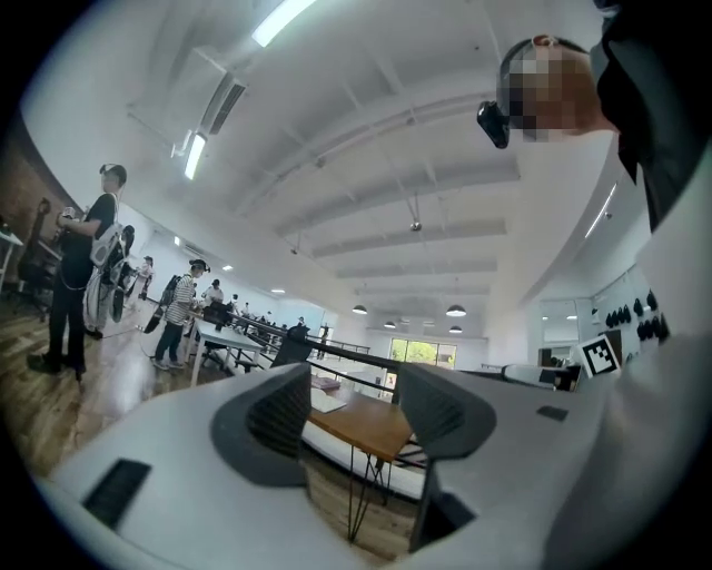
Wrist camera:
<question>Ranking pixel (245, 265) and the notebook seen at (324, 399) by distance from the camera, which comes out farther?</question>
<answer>pixel (245, 265)</answer>
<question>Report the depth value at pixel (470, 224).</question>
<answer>309 centimetres</answer>
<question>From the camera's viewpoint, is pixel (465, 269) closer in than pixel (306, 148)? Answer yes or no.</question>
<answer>no</answer>
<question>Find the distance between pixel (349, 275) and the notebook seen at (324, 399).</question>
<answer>541 centimetres</answer>
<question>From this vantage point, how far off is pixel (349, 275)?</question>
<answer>616 centimetres</answer>
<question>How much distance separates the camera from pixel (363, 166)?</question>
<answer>239 centimetres</answer>
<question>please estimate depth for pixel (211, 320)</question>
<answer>258 centimetres</answer>
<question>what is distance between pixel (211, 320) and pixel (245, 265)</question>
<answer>180 centimetres</answer>
